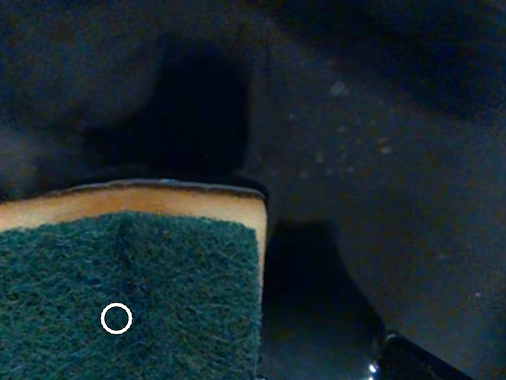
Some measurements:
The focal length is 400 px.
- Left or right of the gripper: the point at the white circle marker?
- Left
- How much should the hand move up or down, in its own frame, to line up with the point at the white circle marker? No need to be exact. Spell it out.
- Up: twenty-three millimetres
